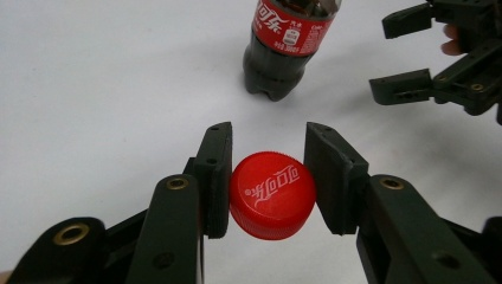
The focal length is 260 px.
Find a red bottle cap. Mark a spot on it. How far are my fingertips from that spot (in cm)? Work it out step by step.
Where the fingertips would meet: pixel (273, 159), depth: about 11.4 cm
Red bottle cap: pixel (272, 195), depth: about 8.9 cm
Ahead = object depth - fingertip depth = 8.9 - 11.4 = -2.5 cm
Right of the fingertips: about -0.2 cm
Down from the fingertips: about 1.1 cm
Distance = sqrt(ahead^2 + right^2 + down^2) = sqrt((-2.5)^2 + (-0.2)^2 + 1.1^2) = 2.7 cm
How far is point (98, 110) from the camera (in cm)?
22.0
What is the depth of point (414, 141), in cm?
28.4
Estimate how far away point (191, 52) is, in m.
0.273
